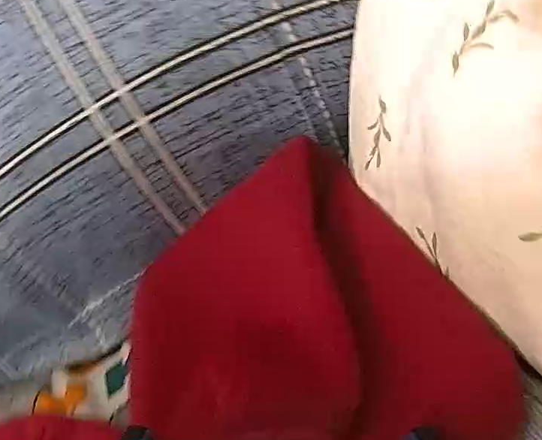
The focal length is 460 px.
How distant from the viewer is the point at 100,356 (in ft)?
0.76

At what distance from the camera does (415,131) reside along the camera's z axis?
0.14 metres

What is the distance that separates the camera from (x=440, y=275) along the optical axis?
0.435 ft

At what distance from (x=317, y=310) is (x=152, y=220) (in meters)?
0.10

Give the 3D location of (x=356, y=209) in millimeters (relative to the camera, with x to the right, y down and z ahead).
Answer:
(31, -4, 166)

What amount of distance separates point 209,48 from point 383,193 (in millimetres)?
90

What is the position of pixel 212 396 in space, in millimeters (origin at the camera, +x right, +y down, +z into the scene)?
(-18, 55, 136)

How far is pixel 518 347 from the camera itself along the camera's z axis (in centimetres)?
10.9

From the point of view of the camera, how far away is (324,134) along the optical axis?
20.5 centimetres

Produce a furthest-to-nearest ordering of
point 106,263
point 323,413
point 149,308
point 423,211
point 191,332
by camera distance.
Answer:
1. point 106,263
2. point 149,308
3. point 191,332
4. point 423,211
5. point 323,413

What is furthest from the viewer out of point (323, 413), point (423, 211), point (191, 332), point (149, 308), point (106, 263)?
point (106, 263)

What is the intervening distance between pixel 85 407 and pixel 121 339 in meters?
0.04

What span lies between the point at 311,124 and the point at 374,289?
89 millimetres

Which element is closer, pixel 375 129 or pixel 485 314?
pixel 485 314

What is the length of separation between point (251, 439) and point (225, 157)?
12.3 centimetres

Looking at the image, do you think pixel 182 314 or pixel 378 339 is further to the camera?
pixel 182 314

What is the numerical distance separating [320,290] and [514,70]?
8.7cm

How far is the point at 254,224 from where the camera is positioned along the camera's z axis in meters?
0.18

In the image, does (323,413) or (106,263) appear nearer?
(323,413)

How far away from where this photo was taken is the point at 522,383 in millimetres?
109

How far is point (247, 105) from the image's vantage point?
0.19 metres

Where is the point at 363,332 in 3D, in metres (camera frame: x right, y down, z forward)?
(0.028, 0.033, 0.132)

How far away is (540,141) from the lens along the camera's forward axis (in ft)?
0.33
